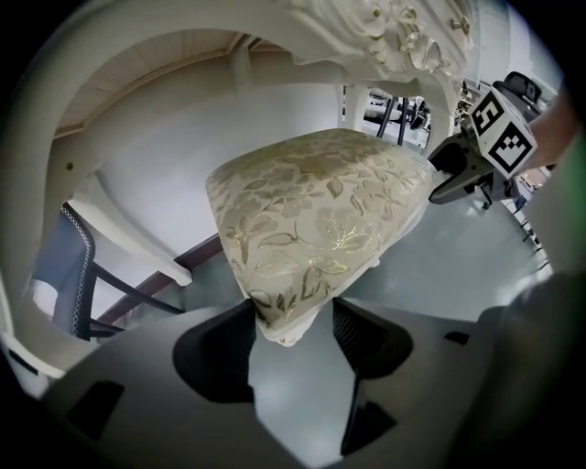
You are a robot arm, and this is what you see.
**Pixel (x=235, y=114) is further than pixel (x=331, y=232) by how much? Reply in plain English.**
213 millimeters more distance.

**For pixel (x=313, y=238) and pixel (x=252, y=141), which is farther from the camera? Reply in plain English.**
Pixel (x=252, y=141).

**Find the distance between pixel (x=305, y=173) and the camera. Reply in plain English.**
124 millimeters or so.

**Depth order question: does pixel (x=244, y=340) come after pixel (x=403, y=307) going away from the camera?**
no

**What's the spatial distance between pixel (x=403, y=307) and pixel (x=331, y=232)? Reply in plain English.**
Somewhere around 542 millimeters.

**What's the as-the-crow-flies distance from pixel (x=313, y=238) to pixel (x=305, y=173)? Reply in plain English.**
~67 millimeters

